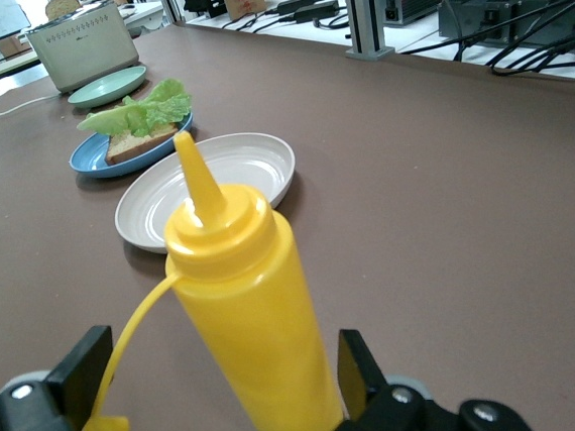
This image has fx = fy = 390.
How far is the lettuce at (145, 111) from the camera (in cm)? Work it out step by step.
True size ≈ 14.4 cm
Opposite edges: (98, 133), (186, 94)
Size in the image = √((186 - 98)² + (133 - 94)²) = 96 px
Distance from the camera = focal length · true size / size in the image = 390 · 14.4 / 96 = 58.5 cm
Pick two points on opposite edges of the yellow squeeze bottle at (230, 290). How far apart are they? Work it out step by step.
True size ≈ 4.7 cm
Opposite edges: (181, 304), (302, 270)
Size in the image = √((302 - 181)² + (304 - 270)²) = 126 px
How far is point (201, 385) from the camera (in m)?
0.252
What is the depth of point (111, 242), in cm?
41.8
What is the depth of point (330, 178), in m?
0.397
